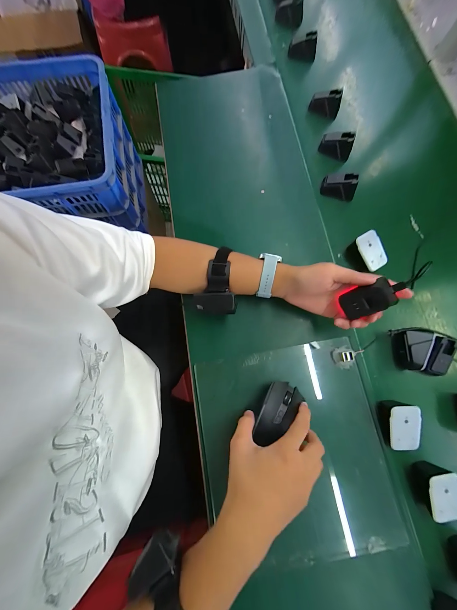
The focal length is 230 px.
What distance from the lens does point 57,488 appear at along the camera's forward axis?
0.224 meters

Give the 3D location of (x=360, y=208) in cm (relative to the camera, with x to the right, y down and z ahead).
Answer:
(59.3, -43.2, 101.1)

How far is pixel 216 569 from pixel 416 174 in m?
1.127

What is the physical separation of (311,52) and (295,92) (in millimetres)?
108

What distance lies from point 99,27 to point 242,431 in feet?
5.565

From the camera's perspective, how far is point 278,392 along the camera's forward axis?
35.0 centimetres

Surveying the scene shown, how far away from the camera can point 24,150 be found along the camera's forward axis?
0.585 metres

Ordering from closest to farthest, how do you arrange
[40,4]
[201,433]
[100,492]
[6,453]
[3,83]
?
[6,453]
[100,492]
[201,433]
[3,83]
[40,4]

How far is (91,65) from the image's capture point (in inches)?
23.44

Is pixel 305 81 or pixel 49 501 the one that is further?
pixel 305 81

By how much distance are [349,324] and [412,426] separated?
0.185m

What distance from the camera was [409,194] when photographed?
2.699ft

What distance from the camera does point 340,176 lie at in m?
0.452

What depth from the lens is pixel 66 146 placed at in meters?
0.577

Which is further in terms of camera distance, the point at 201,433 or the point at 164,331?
the point at 164,331

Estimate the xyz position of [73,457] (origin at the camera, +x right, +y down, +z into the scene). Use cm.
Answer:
(-17.6, 17.3, 25.6)

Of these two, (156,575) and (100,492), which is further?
(100,492)

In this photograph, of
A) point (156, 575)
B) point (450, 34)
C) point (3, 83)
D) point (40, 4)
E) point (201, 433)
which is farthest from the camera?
point (40, 4)

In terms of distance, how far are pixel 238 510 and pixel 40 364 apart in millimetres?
260

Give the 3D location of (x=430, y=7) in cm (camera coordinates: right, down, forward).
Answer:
(53.4, -78.5, 59.5)

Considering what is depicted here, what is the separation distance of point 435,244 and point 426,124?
1.257ft

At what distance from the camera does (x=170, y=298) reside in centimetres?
55.2

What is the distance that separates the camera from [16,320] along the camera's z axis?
0.198 m
